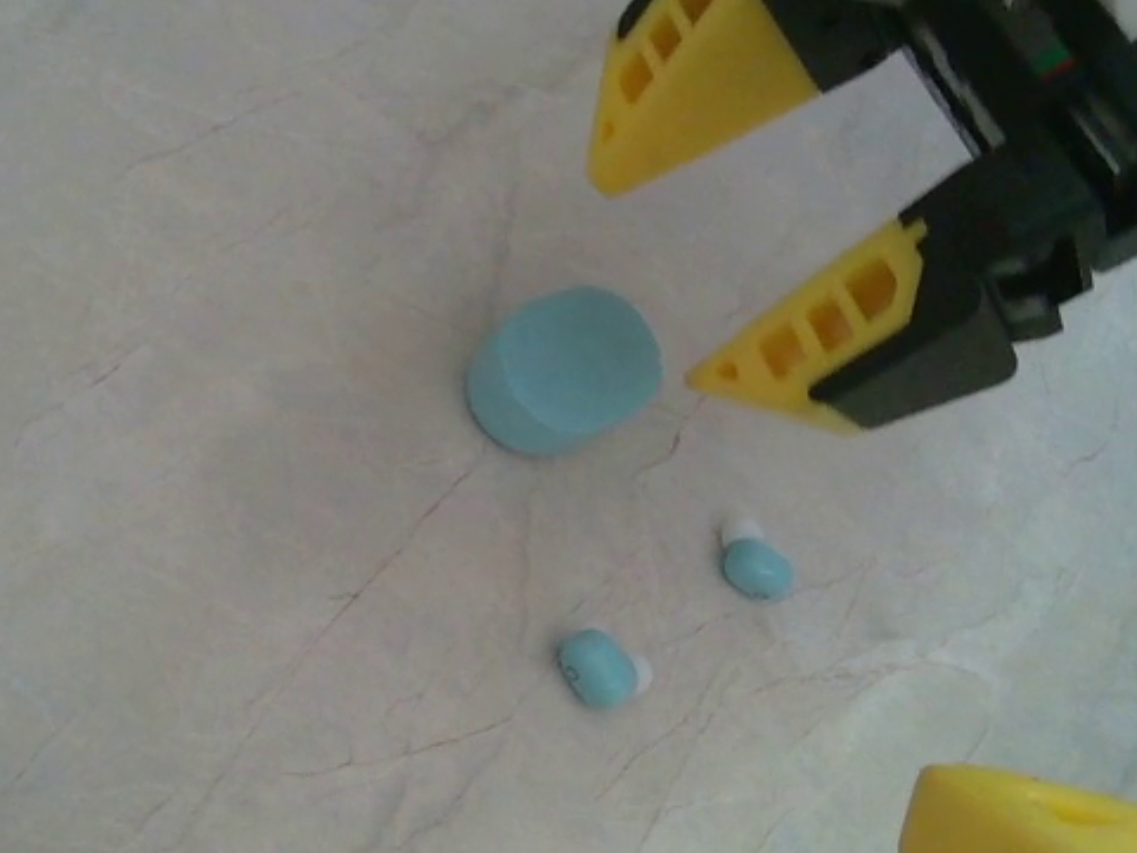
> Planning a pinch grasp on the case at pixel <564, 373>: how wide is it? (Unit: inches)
1.6
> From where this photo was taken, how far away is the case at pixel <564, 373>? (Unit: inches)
10.0
